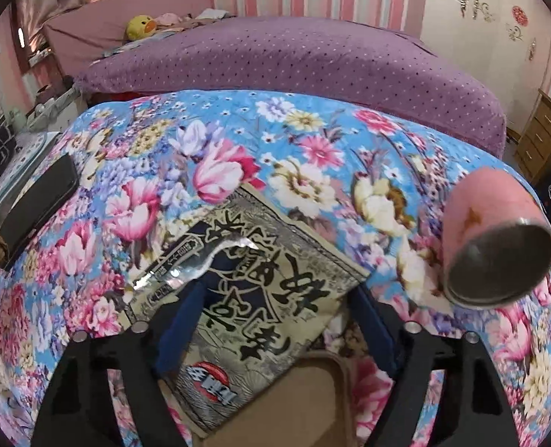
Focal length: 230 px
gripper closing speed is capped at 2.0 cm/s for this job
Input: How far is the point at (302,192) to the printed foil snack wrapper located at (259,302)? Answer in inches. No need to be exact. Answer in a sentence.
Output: From the point at (302,192) to the printed foil snack wrapper located at (259,302) it is 3 in.
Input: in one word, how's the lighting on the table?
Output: bright
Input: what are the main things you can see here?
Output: printed wrapper, pink cup, floral tablecloth, purple bed, yellow toy duck
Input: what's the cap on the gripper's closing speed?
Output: the closing speed is capped at 2.0 cm/s.
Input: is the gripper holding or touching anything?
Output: looks like the shiny printed packet between its fingers
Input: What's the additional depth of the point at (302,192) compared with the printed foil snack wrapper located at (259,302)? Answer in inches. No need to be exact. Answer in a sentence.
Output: The distance from the camera to the point at (302,192) minus the distance to the printed foil snack wrapper located at (259,302) comes out to 2 in.
